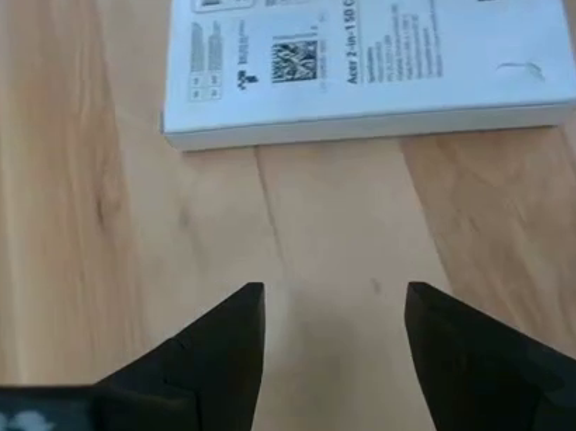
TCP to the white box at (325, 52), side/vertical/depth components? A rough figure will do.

0 cm to the left; 6 cm up; 5 cm forward

